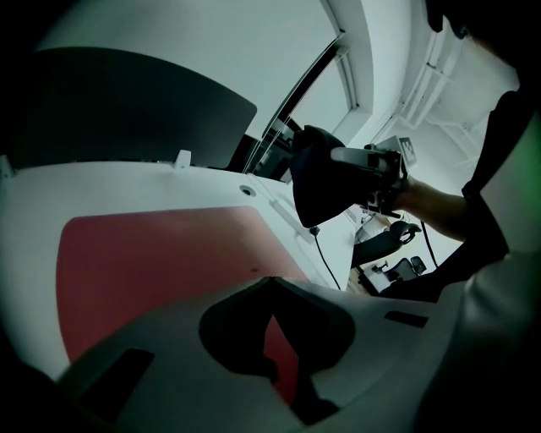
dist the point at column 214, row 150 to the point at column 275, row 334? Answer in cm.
46.6
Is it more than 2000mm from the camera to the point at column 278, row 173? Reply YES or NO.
NO.
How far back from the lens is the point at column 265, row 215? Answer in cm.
39.9
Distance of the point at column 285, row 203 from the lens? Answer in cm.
50.8
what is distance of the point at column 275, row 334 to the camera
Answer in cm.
16.2
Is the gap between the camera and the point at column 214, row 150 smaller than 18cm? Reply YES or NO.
NO.
